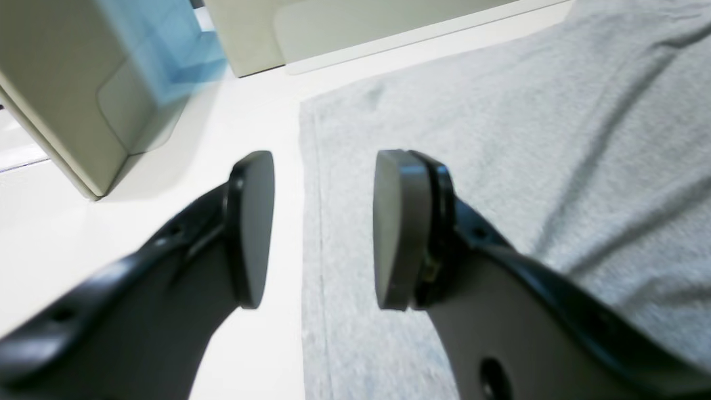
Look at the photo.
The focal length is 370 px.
line length the T-shirt at (542, 153) to the spot at (487, 262): 28.3 cm.
the T-shirt at (542, 153) camera range: 32.0 cm.
further back: the spot at (709, 322) or the spot at (487, 262): The spot at (709, 322).
viewer distance to the spot at (539, 290): 6.6 cm.
the spot at (114, 291) camera range: 6.1 cm.
the spot at (294, 34) or the spot at (696, 176) farther away: The spot at (294, 34).
viewer distance to the spot at (262, 317): 27.1 cm.
point-to-point distance the spot at (696, 176)–the spot at (262, 317): 33.0 cm.
